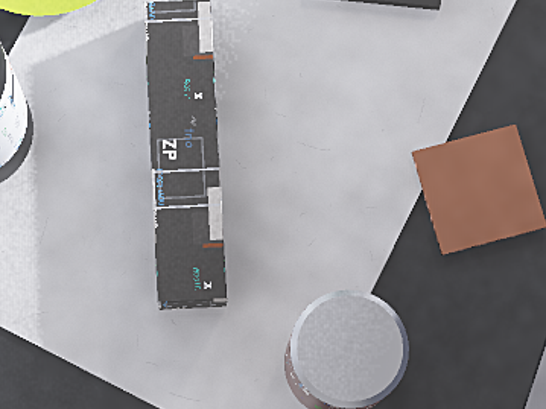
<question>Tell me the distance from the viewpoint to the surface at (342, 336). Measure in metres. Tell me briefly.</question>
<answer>The camera depth at the surface at (342, 336) is 1.082 m.</answer>
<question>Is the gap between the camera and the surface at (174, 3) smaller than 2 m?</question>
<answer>Yep.</answer>
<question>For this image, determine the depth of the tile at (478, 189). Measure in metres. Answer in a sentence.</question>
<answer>In camera coordinates, the tile at (478, 189) has a depth of 1.210 m.</answer>
